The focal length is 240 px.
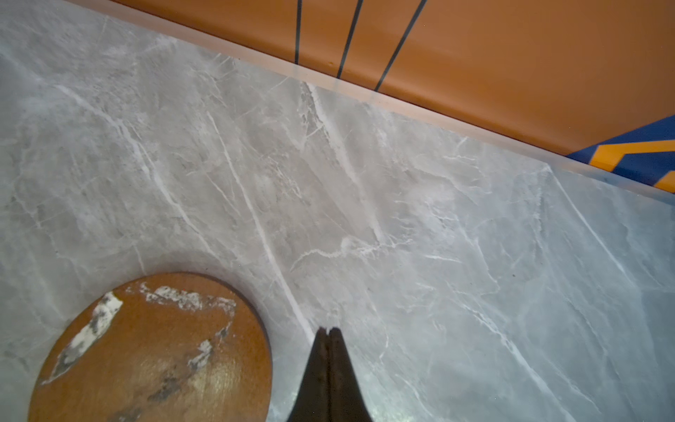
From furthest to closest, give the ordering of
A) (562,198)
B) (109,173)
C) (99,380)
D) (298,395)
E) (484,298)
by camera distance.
(562,198)
(484,298)
(109,173)
(99,380)
(298,395)

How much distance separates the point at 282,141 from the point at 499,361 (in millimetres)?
206

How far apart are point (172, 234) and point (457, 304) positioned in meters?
0.193

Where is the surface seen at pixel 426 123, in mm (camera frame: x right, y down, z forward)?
(78, -62, 189)

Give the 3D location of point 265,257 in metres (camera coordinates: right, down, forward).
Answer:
(-0.040, 0.030, 0.150)

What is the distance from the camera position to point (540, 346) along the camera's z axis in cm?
17.1

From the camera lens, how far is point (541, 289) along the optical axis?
18.0 cm

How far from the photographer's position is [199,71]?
16.4 centimetres

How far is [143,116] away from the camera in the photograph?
0.153 m

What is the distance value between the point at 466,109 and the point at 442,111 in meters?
0.020

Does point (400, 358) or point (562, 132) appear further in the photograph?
point (562, 132)

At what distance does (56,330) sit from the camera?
12.8cm

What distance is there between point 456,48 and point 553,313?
7.67 inches

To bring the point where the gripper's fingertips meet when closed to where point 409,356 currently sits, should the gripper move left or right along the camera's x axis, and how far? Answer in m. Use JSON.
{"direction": "right", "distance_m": 0.053}

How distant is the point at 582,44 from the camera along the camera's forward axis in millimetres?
141

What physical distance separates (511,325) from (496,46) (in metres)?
0.179

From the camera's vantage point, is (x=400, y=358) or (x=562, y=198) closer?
(x=400, y=358)

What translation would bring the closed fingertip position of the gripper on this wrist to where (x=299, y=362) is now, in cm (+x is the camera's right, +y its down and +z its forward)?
(-1.8, 3.7, 4.9)

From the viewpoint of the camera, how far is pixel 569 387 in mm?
169

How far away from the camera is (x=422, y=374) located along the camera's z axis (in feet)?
0.499

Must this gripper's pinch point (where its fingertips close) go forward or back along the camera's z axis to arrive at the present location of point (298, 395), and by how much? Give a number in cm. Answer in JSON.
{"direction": "back", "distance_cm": 3.0}

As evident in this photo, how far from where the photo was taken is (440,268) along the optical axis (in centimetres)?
16.9

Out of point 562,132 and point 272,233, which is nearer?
point 272,233

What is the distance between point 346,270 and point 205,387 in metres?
0.097

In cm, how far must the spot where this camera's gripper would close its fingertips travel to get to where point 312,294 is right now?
5.7

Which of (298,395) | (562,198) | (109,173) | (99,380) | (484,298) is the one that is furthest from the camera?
(562,198)

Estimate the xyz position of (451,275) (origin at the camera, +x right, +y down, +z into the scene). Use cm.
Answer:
(8.7, 4.6, 16.9)
